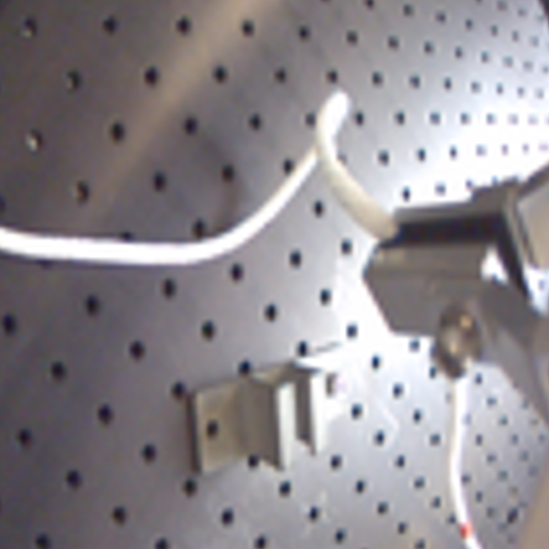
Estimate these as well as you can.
Question: distance from camera to the spot at pixel (x=302, y=277)? Answer in a sentence.
Answer: Relative to the camera, the spot at pixel (x=302, y=277) sits at a depth of 27.4 centimetres.

Question: Camera distance of the spot at pixel (x=209, y=90)? Answer in a sentence.
Answer: Looking through the camera, the spot at pixel (x=209, y=90) is about 24.0 centimetres away.

Question: Along the viewing direction, how far away is the spot at pixel (x=297, y=95)? Answer in a sentence.
Answer: The estimated depth of the spot at pixel (x=297, y=95) from the camera is 26.9 centimetres.

Question: I'm checking: the spot at pixel (x=152, y=292) further than 50 centimetres from the camera? Reply YES or NO.
Answer: NO

Question: Tell me the distance between the spot at pixel (x=64, y=126) and the spot at pixel (x=209, y=90). Answer in a sentence.
Answer: The real-world distance between the spot at pixel (x=64, y=126) and the spot at pixel (x=209, y=90) is approximately 6.8 centimetres.

Question: Measure the spot at pixel (x=152, y=292) to the spot at pixel (x=297, y=95), straight line. Answer in a sentence.
Answer: The distance of the spot at pixel (x=152, y=292) from the spot at pixel (x=297, y=95) is about 10.6 centimetres.

Question: Would the spot at pixel (x=142, y=147) be more than 30 centimetres from the camera in this shot? Reply YES or NO.
Answer: NO

